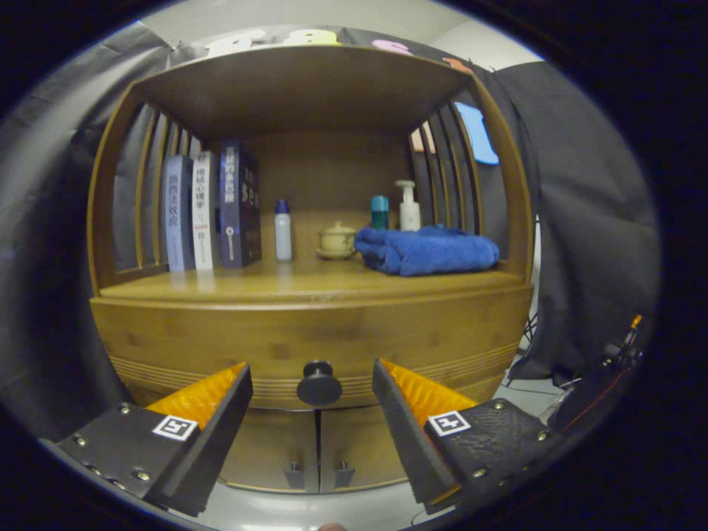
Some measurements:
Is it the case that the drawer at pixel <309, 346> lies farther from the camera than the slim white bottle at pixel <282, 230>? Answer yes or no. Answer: no
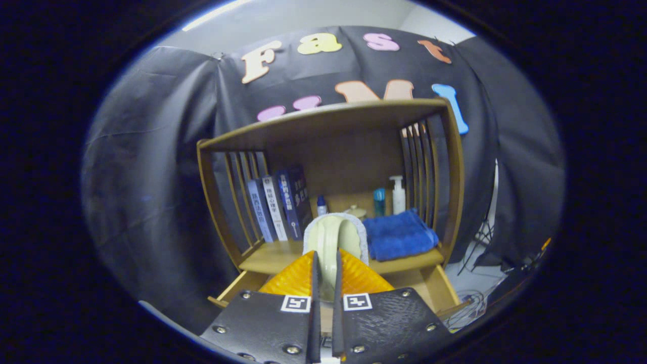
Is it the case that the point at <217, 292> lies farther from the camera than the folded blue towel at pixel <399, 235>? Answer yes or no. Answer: yes
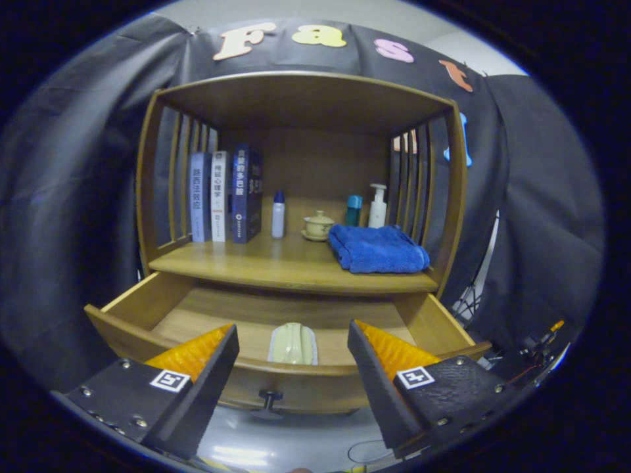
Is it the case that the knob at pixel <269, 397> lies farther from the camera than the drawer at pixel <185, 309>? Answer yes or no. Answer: no
